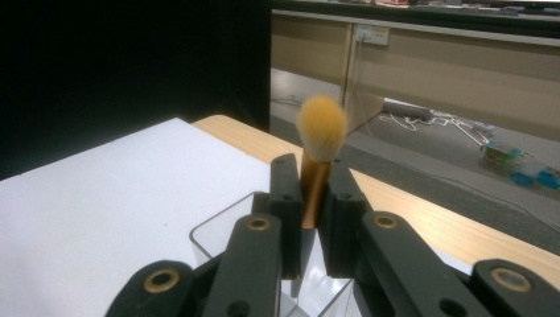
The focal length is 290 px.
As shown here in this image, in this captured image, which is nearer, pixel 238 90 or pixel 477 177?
pixel 238 90

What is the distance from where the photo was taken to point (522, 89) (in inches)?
49.17

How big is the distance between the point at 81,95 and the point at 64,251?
2.257 feet

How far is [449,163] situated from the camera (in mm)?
1748

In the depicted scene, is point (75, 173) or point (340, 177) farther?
point (75, 173)

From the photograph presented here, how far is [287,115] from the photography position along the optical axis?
2.30 metres

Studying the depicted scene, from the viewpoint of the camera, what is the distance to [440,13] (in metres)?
0.91

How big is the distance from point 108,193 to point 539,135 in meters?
1.67

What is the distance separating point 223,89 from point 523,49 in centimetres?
127.5

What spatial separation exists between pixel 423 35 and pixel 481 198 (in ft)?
2.90

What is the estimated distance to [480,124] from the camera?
2.19 m

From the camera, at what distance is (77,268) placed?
27.0 centimetres

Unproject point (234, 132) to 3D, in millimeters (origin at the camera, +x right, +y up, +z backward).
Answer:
(-84, 48, -535)

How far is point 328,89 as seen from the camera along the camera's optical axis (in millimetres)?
2416

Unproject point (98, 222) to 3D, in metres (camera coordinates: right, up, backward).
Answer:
(-0.203, -0.072, -0.319)

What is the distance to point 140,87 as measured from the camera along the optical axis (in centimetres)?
95.6

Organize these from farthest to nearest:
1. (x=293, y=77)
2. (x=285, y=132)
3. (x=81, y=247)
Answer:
(x=293, y=77) > (x=285, y=132) > (x=81, y=247)
